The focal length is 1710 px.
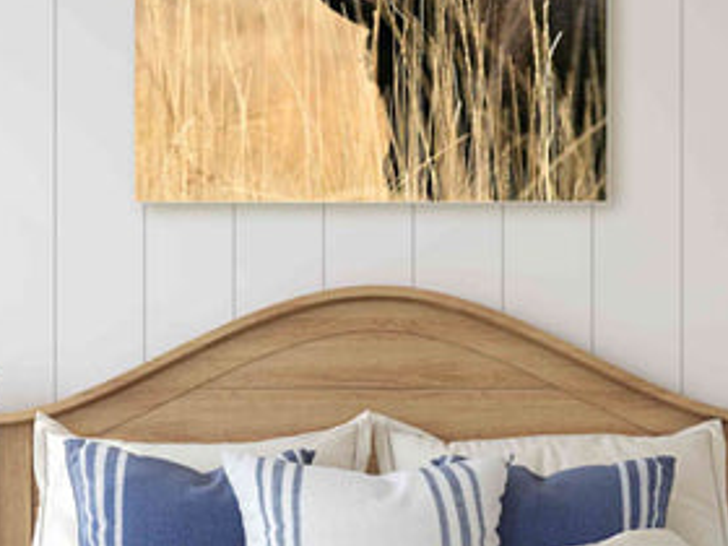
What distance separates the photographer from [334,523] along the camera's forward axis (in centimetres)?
347

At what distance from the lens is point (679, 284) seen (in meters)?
4.19

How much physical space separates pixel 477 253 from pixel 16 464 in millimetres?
1228

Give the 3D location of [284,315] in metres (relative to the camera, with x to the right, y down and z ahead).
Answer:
(-0.19, 0.10, 4.11)

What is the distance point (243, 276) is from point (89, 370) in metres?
0.44

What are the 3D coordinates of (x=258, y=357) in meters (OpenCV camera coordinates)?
(-0.25, 0.20, 4.11)

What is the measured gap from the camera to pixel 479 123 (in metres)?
4.18

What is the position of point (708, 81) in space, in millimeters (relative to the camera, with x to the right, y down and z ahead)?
(847, -470, 4186)

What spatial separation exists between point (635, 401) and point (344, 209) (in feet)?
2.79

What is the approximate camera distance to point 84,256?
419cm

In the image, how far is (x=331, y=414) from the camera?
13.5ft

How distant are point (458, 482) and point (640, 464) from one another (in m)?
0.45

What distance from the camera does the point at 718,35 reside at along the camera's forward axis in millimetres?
4187

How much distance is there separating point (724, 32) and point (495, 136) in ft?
2.03

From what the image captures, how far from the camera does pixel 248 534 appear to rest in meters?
3.57

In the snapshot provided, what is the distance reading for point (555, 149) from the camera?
13.7ft

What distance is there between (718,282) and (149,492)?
4.91ft

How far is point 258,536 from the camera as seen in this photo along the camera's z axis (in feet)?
11.6
